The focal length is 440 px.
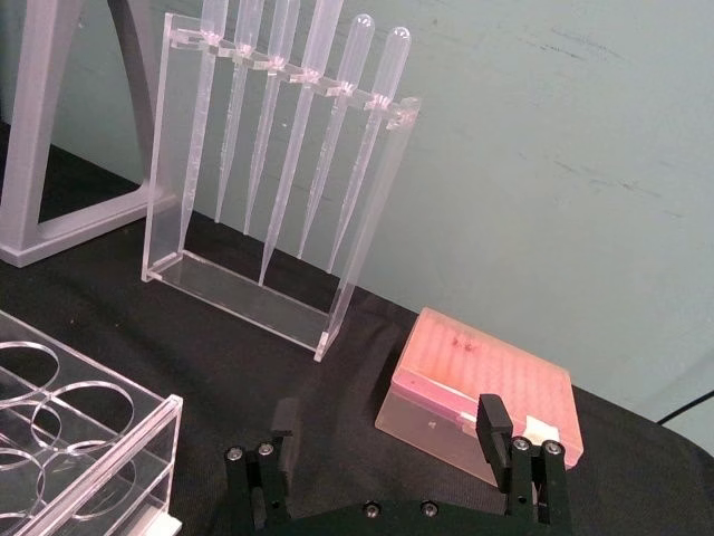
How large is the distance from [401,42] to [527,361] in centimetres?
23.0

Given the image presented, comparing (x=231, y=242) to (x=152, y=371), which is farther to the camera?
(x=231, y=242)

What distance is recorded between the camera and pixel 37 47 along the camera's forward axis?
0.276 m

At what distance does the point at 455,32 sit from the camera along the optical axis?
568mm

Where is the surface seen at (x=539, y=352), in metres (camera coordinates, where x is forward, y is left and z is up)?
(0.720, -0.302, -0.137)

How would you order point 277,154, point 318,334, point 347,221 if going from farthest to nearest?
point 277,154
point 318,334
point 347,221

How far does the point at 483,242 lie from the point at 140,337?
1.669 ft

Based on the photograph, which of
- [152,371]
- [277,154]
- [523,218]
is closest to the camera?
[152,371]

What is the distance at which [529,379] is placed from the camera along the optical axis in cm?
30.1

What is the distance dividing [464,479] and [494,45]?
0.514 meters

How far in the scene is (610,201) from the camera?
58.8 cm

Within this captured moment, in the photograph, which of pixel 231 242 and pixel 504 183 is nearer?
pixel 231 242

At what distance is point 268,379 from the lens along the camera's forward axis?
0.995 ft

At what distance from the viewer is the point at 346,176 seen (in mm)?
717

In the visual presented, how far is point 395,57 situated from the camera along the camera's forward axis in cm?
24.4

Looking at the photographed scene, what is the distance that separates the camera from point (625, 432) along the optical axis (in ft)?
1.196

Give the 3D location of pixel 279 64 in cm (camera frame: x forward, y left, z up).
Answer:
(26.6, 4.7, 12.5)

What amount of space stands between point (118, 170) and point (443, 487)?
89.1cm

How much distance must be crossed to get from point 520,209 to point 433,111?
186 millimetres

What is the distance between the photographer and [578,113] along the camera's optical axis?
1.825 feet

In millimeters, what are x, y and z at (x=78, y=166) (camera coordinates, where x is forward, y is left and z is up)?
(492, 314, 115)

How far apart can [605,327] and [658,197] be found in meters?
0.209

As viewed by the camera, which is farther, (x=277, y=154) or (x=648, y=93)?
(x=277, y=154)
